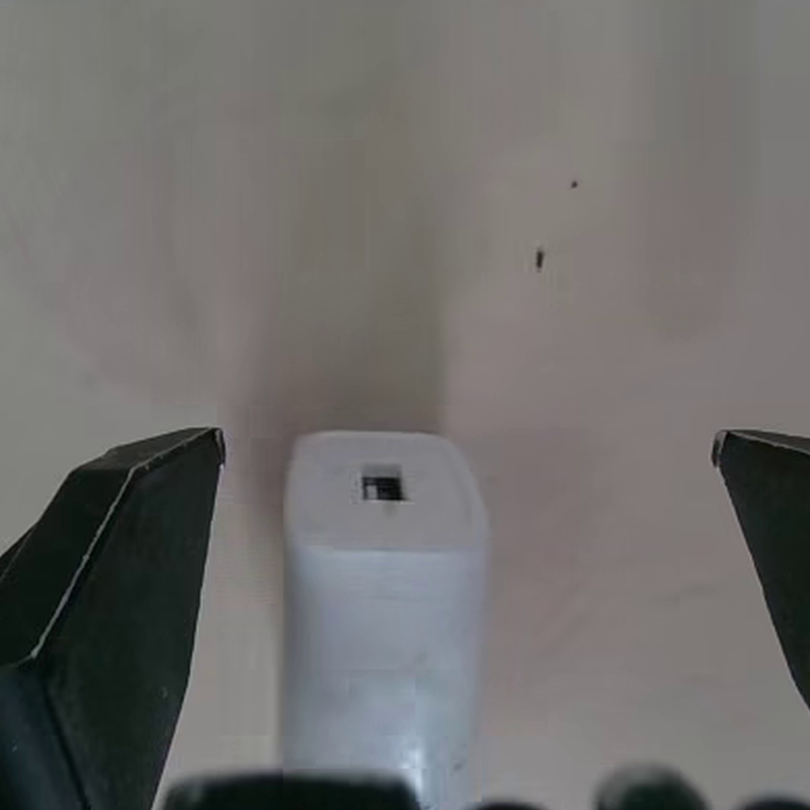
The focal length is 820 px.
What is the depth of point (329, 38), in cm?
11.0
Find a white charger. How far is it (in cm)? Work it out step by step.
Location: (385, 507)
Opposite edges: (285, 635), (479, 638)
Apparent size = sqrt((479 - 285)^2 + (638 - 635)^2) = 194 px
Actual size ≈ 2.4 cm
Depth = focal length * actual size / apparent size = 820 * 2.4 / 194 = 10.1 cm
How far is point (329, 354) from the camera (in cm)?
12.1
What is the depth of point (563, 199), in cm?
11.9
